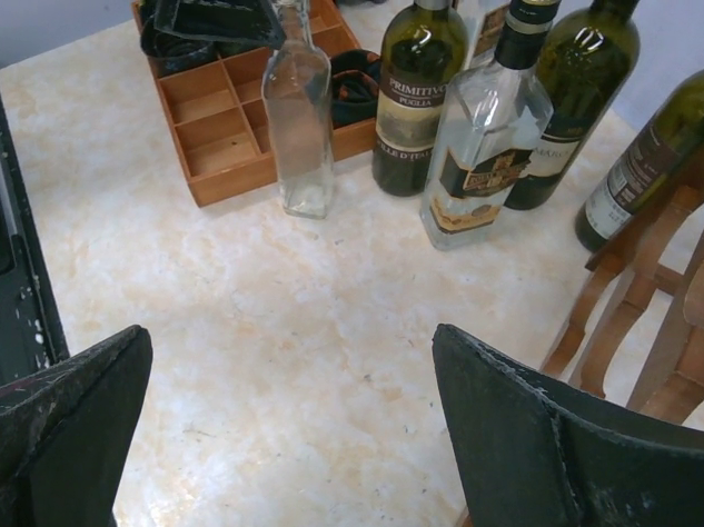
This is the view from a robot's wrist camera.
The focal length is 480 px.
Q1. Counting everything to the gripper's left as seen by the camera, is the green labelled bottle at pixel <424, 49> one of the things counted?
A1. No

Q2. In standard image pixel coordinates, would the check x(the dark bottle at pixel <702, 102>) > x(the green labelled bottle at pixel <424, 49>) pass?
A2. Yes

